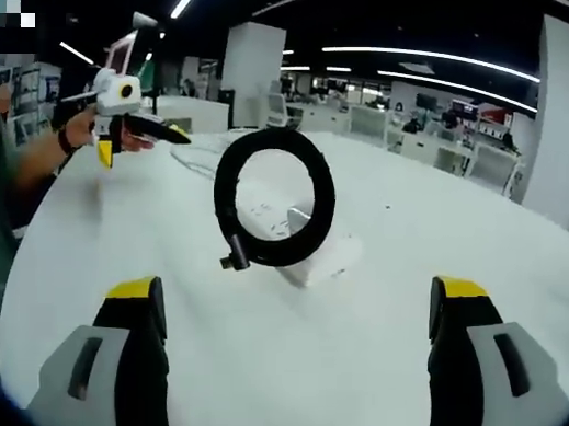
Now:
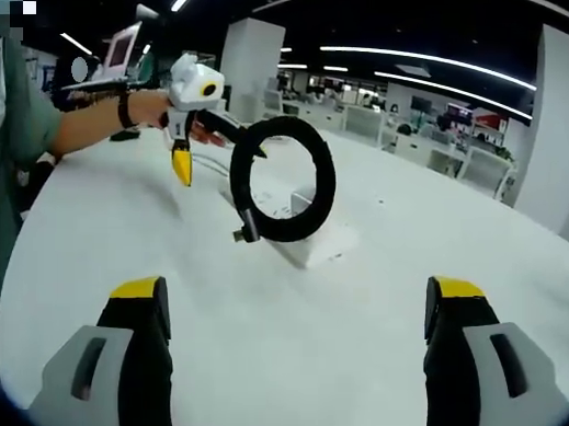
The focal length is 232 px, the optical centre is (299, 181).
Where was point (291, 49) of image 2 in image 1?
[292, 52]
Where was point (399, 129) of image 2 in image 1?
[405, 128]
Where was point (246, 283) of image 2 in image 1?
[243, 303]
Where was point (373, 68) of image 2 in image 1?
[376, 67]
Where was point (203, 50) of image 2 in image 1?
[205, 56]
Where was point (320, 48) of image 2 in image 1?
[322, 49]
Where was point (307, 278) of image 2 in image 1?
[308, 297]
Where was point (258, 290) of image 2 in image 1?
[255, 311]
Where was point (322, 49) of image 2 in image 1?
[324, 50]
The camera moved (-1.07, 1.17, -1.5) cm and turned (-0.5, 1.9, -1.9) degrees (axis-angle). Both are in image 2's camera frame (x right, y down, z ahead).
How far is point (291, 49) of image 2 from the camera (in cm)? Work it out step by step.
In image 1: (292, 52)
Lens distortion: too large to triangulate
Depth by eye: about 511.2 cm
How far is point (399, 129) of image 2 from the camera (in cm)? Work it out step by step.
In image 1: (405, 128)
Lens distortion: too large to triangulate
Depth by eye: about 258.7 cm
